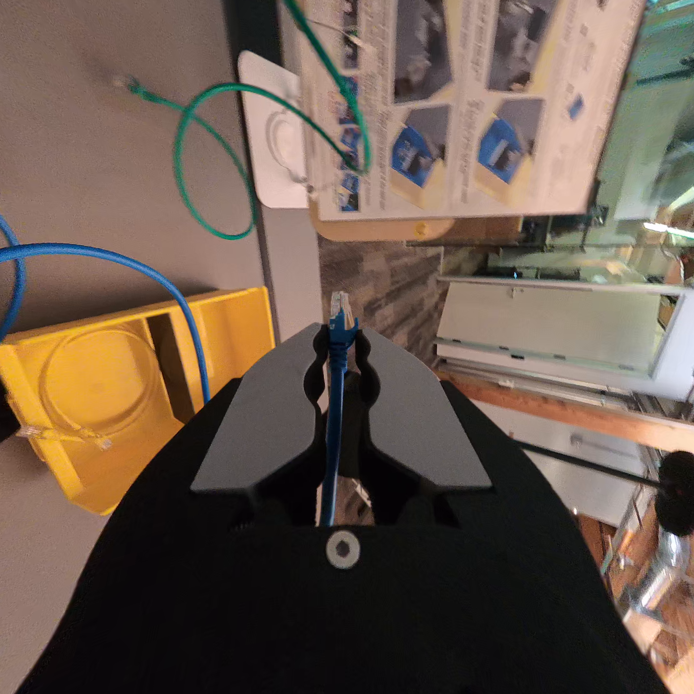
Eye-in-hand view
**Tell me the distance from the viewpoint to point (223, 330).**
0.526 meters

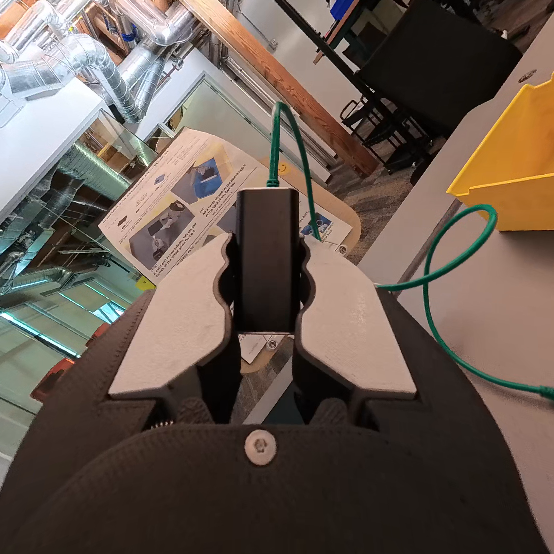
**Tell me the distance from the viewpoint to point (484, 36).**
0.877 meters

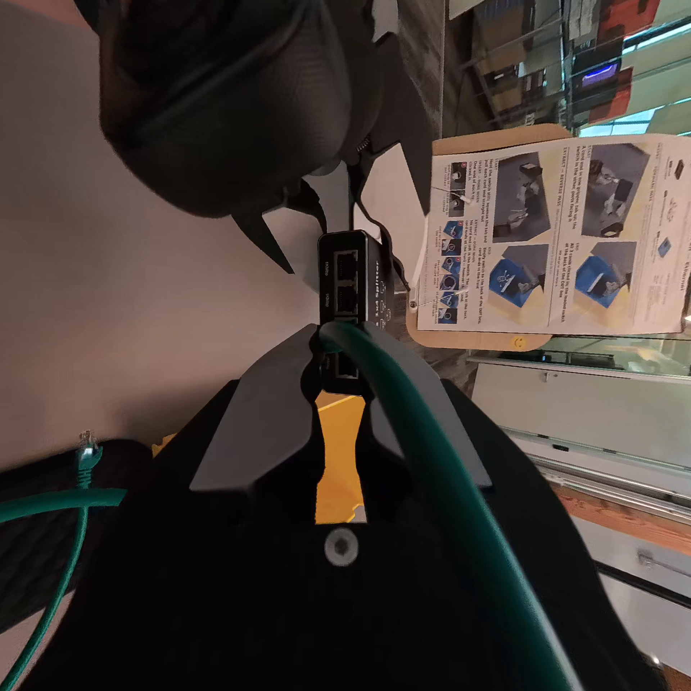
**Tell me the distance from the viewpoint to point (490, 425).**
0.079 meters

